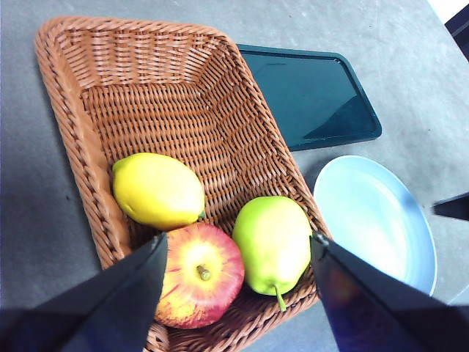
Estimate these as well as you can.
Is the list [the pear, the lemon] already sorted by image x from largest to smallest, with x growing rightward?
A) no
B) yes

B)

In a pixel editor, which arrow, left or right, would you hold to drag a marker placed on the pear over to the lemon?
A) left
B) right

A)

